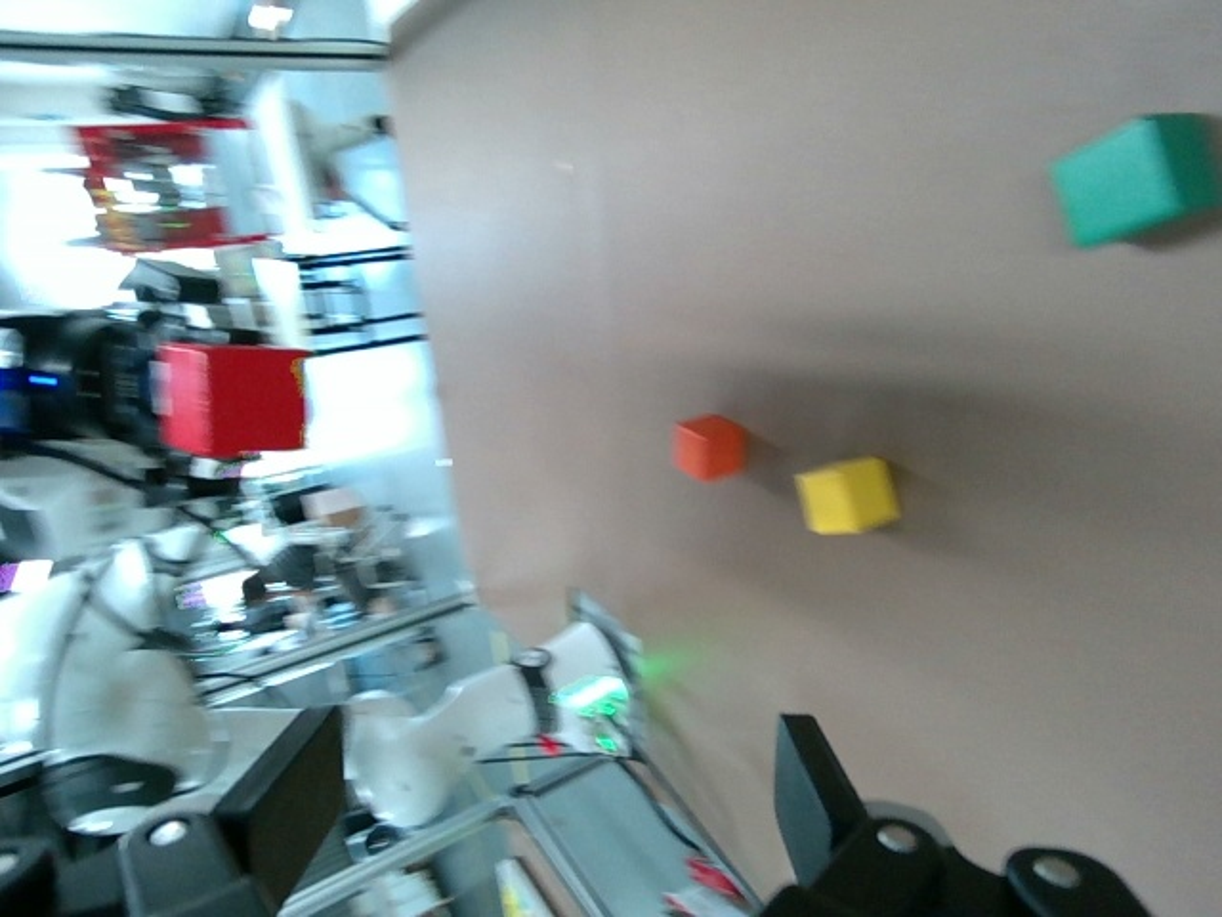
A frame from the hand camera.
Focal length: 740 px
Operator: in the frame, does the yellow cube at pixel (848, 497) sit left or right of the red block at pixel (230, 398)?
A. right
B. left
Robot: A
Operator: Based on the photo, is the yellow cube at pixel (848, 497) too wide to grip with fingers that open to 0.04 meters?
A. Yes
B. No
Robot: A
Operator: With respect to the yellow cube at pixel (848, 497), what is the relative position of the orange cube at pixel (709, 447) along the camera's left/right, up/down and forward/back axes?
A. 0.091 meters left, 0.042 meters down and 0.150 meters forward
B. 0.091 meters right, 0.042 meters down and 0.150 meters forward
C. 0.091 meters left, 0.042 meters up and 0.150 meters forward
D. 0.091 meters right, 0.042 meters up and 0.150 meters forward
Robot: C
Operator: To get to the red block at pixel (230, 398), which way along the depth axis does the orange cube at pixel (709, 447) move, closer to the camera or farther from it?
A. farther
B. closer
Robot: B
